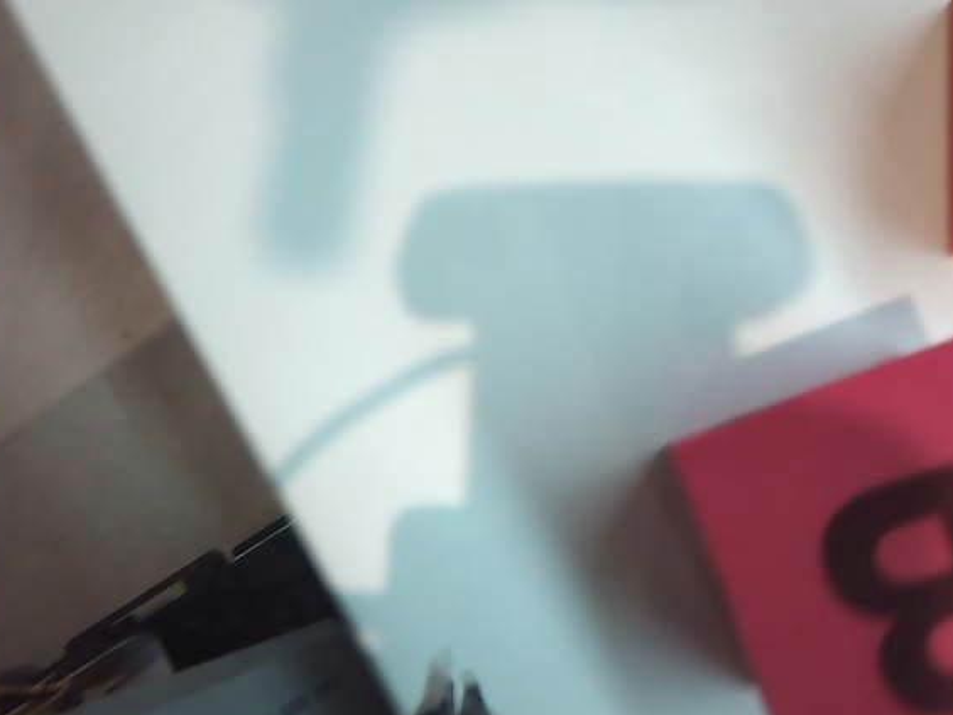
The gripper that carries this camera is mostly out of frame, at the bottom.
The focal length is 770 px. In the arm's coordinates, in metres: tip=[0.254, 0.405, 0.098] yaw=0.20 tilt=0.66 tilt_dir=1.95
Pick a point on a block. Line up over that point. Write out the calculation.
Block: pixel (877, 511)
Spot straight below the gripper: (532, 614)
Error right in the image ≈ 0.052 m
Error up in the image ≈ 0.024 m
Image right, in the arm's axes = (cos(yaw), sin(yaw)) = (cos(0.20), sin(0.20)) = (0.980, 0.199)
Image up, in the arm's axes = (-sin(yaw), cos(yaw)) = (-0.199, 0.980)
Move = error right * image right + error up * image up = 0.052 * (0.980, 0.199) + 0.024 * (-0.199, 0.980) = (0.046, 0.034) m
Goal = tip + move = (0.254, 0.405) + (0.046, 0.034) = (0.300, 0.439) m
Length of the move = sqrt(0.046^2 + 0.034^2) = 0.057 m
Already lined up (within 0.02 m)? 0.057 >= 0.02, so no
